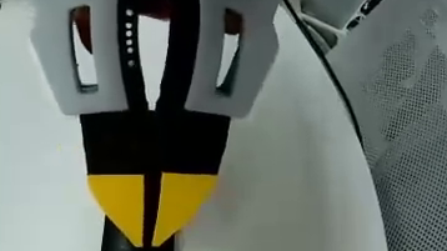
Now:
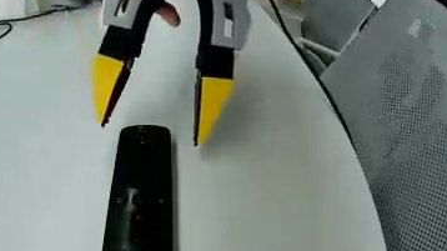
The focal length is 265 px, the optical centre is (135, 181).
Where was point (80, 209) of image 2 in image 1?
[73, 203]
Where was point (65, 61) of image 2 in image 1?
hidden
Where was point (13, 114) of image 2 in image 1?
[1, 100]
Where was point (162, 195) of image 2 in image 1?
hidden
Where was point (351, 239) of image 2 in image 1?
[352, 233]
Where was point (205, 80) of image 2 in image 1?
moved
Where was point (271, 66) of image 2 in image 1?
hidden
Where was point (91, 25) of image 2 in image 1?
hidden
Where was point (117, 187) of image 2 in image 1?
hidden
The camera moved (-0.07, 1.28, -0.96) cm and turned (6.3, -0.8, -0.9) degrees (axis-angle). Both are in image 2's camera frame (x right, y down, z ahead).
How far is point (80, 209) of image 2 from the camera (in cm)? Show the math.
Same point in image 1: (73, 203)
Lens distortion: small
With the camera's turn undone = (73, 203) rotated by (-6.3, 0.8, 0.9) degrees = (75, 232)
Disparity in y = 232 - 209 = 23 px
Pixels from centre = 232 - 181 = 51 px
Depth = (focal length * move down - pixels from centre * move ahead) / disparity = (265 * 1.28 - 51 * (-0.96)) / 23 = (339.2 - (-48.96)) / 23 = 388.16 / 23 = 16.9 cm
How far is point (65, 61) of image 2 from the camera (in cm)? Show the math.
Same point in image 1: hidden, so can't triangulate
Estimated depth ≈ 29.9 cm
